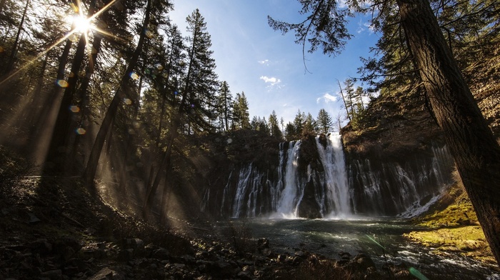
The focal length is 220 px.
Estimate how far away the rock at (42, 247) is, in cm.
378.9
